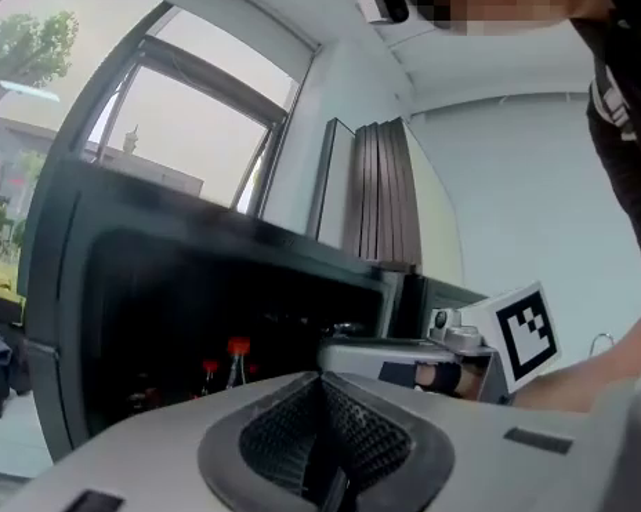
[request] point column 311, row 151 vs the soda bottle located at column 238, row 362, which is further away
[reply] point column 311, row 151
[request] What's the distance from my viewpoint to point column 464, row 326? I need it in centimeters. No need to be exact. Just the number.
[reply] 15
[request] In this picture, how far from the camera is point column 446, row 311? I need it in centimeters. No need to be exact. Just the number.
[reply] 18
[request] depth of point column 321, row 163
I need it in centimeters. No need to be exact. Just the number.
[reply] 90
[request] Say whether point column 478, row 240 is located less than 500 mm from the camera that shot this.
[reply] No
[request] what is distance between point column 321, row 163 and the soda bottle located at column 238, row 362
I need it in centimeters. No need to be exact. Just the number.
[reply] 87
